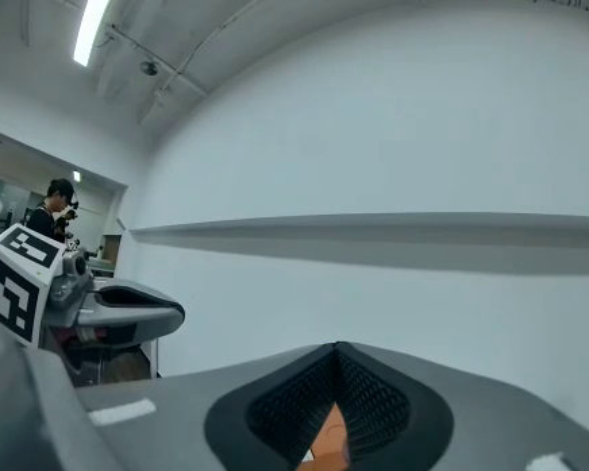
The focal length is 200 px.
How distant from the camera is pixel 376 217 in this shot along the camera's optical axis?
614 millimetres

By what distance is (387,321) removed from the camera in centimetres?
60.9

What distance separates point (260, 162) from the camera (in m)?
1.013

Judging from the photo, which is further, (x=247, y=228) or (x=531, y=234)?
(x=247, y=228)

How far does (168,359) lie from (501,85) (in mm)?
2673

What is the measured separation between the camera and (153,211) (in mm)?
2056

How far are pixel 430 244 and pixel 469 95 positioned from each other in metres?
0.557

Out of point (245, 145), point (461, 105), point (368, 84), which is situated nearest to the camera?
point (461, 105)

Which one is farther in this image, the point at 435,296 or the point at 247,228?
the point at 247,228

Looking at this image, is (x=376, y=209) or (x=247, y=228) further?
(x=247, y=228)

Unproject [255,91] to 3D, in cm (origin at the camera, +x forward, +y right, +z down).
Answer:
(135.8, -32.0, -104.9)

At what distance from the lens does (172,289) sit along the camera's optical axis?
5.465 feet

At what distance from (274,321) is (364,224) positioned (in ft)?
1.945

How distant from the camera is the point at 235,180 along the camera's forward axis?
1.107m

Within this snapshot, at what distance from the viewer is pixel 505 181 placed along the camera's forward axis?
0.352 metres

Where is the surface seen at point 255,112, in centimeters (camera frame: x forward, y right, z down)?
(123.1, -27.0, -78.1)

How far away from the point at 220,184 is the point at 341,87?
834 mm

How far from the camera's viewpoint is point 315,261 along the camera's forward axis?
0.847m

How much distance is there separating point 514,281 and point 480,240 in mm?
170

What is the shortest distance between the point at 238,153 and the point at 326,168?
67.5cm

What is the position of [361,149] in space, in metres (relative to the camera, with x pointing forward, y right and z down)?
(0.666, 0.226, -0.310)

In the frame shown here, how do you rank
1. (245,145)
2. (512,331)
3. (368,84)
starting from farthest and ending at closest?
(245,145) → (368,84) → (512,331)

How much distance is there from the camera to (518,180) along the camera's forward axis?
330 mm
